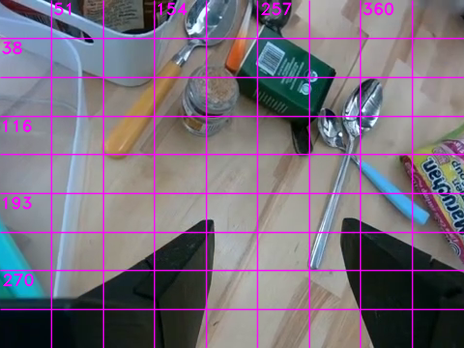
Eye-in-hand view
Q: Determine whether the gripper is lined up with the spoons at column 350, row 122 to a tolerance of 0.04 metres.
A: Nope
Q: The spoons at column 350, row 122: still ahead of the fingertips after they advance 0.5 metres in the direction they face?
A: Nope
